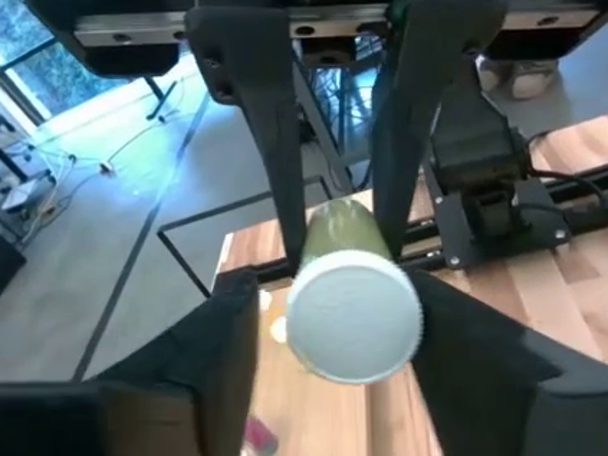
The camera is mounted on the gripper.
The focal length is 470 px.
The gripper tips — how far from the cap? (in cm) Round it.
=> 2
